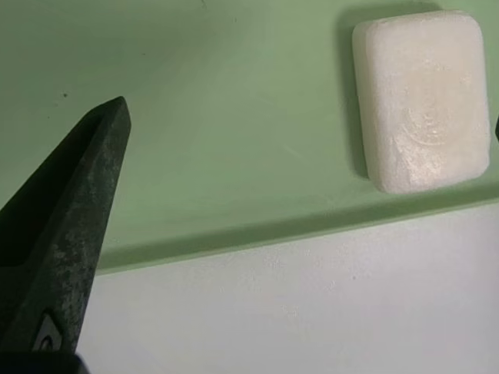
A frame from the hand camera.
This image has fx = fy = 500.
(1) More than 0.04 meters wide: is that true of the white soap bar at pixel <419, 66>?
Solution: yes
